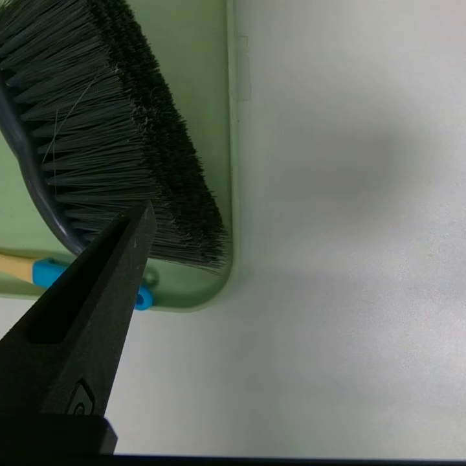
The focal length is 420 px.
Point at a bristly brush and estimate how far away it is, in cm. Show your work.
Position in the image: (91, 125)
Opposite edges: (18, 162), (163, 79)
Size in the image = sqrt((163 - 18)**2 + (162 - 79)**2) = 167 px
True size ~ 7.8 cm
Depth = focal length * true size / size in the image = 420 * 7.8 / 167 = 19.6 cm
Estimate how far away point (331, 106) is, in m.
0.21
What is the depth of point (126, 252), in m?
0.10
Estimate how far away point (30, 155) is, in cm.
18.9
